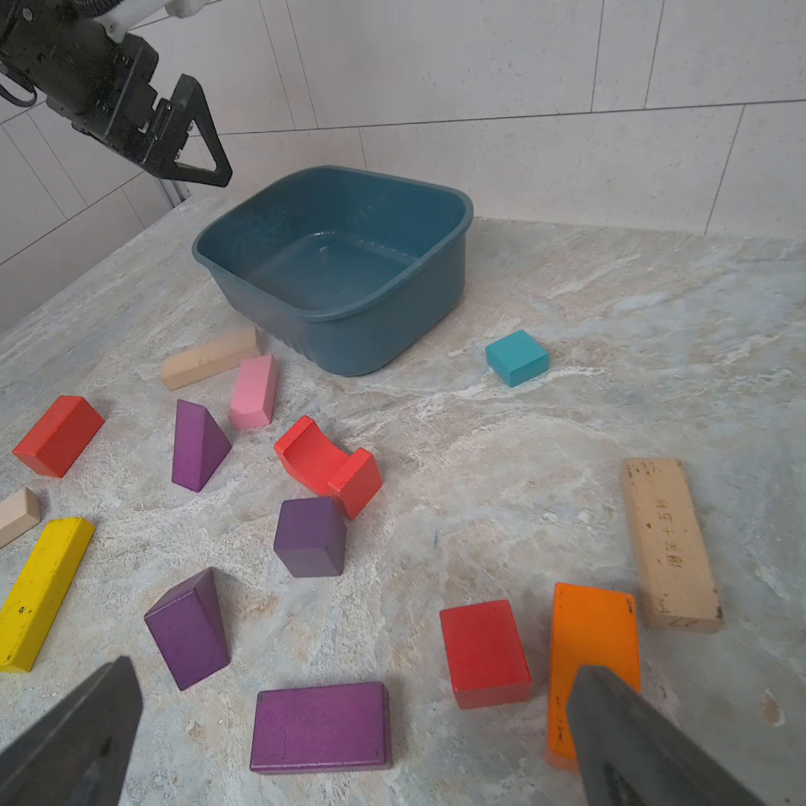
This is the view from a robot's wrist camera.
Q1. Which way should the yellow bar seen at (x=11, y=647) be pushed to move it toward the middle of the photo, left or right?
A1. right

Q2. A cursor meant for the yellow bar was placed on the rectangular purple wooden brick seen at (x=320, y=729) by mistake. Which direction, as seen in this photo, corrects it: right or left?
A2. left

